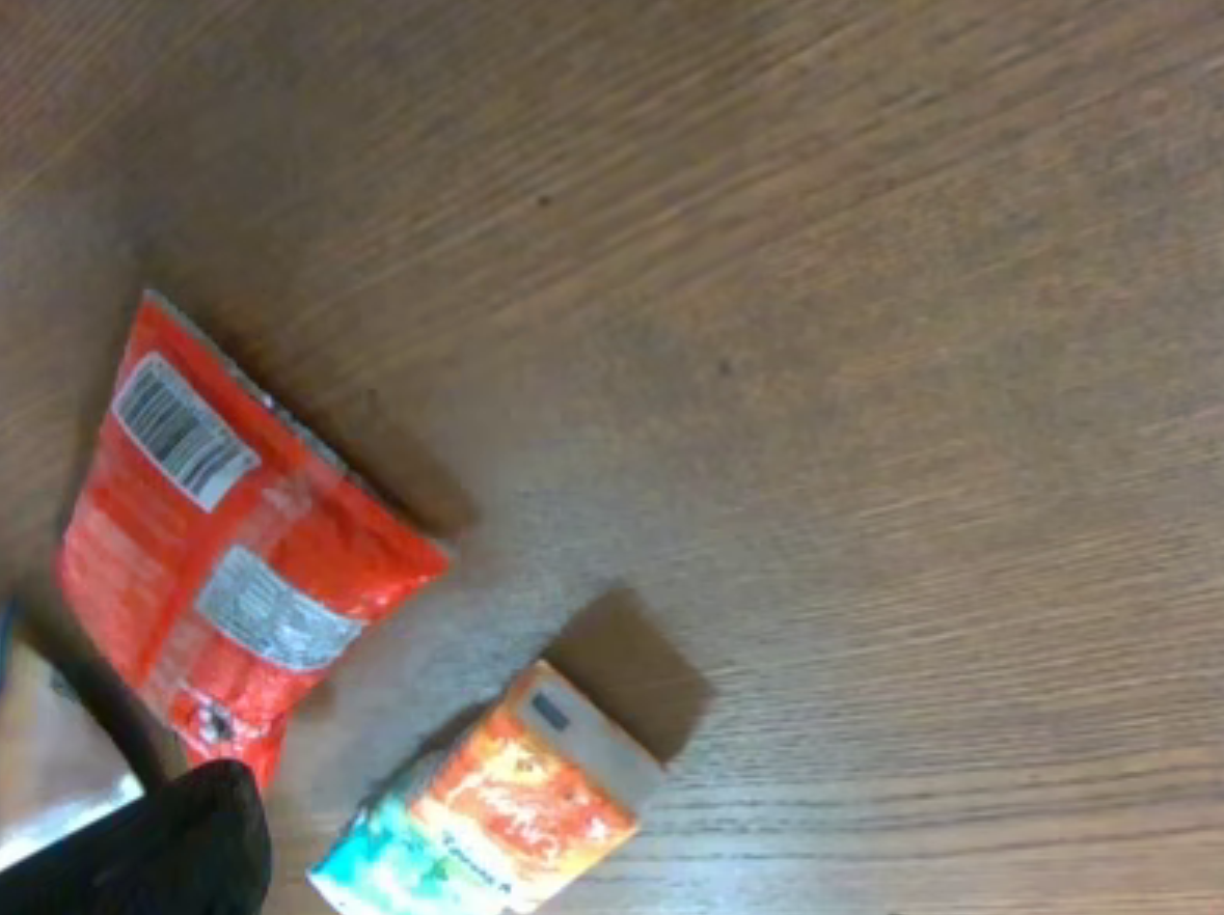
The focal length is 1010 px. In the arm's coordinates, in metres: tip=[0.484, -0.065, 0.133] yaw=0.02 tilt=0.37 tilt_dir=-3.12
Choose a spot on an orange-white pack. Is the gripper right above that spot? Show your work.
Orange-white pack: at (238, 555)
Going straight down, the gripper lands at: (996, 355)
Error right in the picture ≈ -0.198 m
Error up in the picture ≈ -0.074 m
Picture right, in the arm's axes = (cos(yaw), sin(yaw)) = (cos(0.02), sin(0.02)) = (1.000, 0.020)
Picture up, in the arm's axes = (-sin(yaw), cos(yaw)) = (-0.020, 1.000)
Move = error right * picture right + error up * picture up = -0.198 * (1.000, 0.020) + (-0.074) * (-0.020, 1.000) = (-0.197, -0.078) m
Goal = tip + move = (0.484, -0.065) + (-0.197, -0.078) = (0.287, -0.143) m
Length of the move = sqrt((-0.197)^2 + (-0.078)^2) = 0.212 m
Lined up (within 0.02 m)? 0.212 >= 0.02, so no
